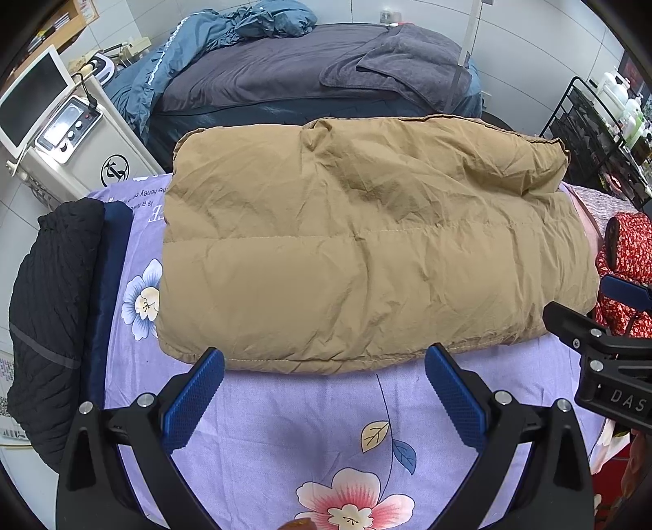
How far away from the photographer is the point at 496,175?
0.252 m

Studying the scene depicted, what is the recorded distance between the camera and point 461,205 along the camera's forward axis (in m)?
0.232

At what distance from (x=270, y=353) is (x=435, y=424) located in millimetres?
218

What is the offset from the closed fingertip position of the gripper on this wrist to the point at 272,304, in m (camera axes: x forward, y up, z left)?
(0.095, 0.004, 0.049)

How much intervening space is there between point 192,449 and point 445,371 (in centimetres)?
34.3

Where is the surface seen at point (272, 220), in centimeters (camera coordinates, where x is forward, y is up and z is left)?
(24.3, 5.1, 5.4)

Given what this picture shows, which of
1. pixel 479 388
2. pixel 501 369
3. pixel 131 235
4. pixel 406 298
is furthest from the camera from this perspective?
pixel 131 235

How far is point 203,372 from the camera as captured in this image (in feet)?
0.290

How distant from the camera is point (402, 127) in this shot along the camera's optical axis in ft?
0.833

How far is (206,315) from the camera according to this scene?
0.727ft

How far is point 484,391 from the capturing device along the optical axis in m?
0.068

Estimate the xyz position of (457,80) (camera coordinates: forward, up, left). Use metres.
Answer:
(0.445, 0.506, -0.349)

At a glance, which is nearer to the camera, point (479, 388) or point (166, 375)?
point (479, 388)

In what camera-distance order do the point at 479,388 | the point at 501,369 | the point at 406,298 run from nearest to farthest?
the point at 479,388 → the point at 406,298 → the point at 501,369

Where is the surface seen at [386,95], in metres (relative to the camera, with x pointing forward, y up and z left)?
(0.512, 0.452, -0.155)

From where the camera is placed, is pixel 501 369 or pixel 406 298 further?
pixel 501 369

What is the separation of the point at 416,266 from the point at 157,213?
0.445 m

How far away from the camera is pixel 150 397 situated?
63 millimetres

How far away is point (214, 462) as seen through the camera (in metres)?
0.233

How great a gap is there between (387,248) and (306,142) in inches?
6.29

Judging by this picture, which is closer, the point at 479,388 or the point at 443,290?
the point at 479,388

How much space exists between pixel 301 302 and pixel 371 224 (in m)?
0.102

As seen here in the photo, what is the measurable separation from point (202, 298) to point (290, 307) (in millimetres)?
89

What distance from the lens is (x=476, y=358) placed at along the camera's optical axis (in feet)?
0.883

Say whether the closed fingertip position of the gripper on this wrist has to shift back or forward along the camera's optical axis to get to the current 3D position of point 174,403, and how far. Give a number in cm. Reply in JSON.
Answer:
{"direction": "back", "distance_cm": 6.6}

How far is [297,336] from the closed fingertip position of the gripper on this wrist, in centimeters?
10.0

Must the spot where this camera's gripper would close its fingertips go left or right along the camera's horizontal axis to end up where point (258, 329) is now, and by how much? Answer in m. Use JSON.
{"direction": "left", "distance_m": 0.063}
